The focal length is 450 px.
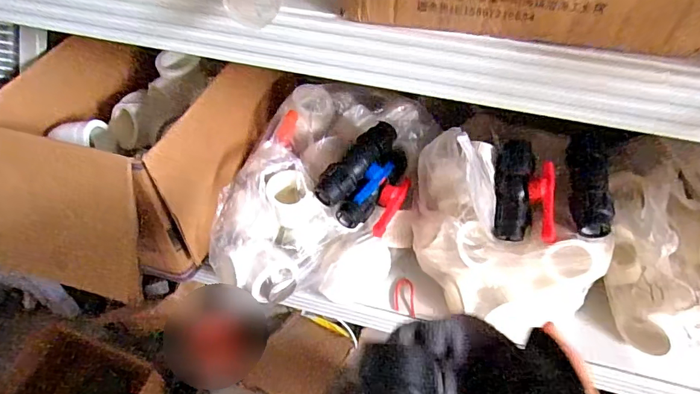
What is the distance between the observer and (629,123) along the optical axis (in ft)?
1.08

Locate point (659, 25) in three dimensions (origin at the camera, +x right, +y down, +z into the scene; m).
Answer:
(0.199, -0.110, 0.286)

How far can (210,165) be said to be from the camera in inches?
23.21

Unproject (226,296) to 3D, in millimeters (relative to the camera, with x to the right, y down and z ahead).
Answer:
(-231, 186, 834)

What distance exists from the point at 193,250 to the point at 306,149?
0.683ft

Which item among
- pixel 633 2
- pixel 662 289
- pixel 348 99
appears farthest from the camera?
pixel 348 99

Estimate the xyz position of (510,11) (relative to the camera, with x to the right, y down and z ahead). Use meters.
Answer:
(0.106, -0.123, 0.295)

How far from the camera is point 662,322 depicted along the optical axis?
1.799 ft

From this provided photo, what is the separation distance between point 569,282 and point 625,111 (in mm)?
323

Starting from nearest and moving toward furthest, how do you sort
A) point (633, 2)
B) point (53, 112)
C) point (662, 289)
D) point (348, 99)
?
point (633, 2), point (662, 289), point (53, 112), point (348, 99)

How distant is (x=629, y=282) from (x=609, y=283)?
3.2 centimetres

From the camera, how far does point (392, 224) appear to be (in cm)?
63.8

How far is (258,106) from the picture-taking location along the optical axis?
0.69 meters

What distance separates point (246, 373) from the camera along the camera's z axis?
32.83 inches

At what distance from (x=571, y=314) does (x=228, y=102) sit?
0.56m

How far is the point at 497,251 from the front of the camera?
1.886 ft

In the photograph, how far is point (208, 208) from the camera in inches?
23.33

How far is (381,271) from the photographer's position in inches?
25.23

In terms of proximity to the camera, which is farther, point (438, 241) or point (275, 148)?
point (275, 148)

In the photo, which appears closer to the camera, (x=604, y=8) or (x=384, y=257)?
(x=604, y=8)

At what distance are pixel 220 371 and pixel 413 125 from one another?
0.57 meters

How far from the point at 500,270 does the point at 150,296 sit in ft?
1.80

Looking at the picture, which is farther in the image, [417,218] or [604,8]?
[417,218]
